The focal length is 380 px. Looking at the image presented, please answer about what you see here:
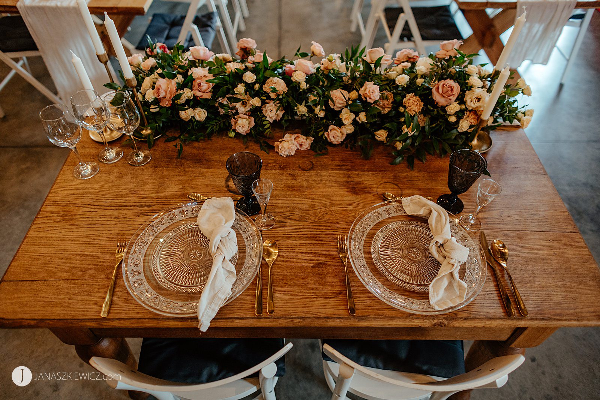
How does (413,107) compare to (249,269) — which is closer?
(249,269)

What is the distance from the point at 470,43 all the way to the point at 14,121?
312 cm

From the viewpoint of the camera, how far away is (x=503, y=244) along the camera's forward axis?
998mm

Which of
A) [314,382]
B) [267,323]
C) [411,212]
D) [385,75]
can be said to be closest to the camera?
[267,323]

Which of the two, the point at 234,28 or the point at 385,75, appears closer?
the point at 385,75

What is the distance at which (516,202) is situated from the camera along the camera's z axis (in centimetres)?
111

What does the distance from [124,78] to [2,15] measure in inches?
116

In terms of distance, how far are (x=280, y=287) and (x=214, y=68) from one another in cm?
76

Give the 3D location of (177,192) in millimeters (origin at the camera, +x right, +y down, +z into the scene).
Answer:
(-372, -24, 1147)

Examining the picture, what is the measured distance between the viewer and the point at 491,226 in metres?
1.05

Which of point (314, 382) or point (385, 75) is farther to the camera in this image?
point (314, 382)

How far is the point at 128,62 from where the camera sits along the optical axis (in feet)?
3.71

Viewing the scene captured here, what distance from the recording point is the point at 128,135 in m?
1.25

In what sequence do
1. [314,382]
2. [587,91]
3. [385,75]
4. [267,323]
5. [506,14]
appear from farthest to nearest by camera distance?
[587,91], [506,14], [314,382], [385,75], [267,323]

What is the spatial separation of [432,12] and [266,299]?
91.8 inches

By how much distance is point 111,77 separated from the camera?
4.22 ft

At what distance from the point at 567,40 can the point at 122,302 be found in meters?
3.99

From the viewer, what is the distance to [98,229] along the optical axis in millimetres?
1055

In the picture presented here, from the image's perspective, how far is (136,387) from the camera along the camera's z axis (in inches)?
31.8

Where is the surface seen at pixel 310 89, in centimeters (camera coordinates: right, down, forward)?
(4, -37, 124)

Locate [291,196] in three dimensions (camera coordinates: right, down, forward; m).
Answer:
(-0.03, -0.01, 1.14)

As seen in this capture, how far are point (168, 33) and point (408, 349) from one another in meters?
2.17

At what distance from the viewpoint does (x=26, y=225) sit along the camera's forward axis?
6.77 ft
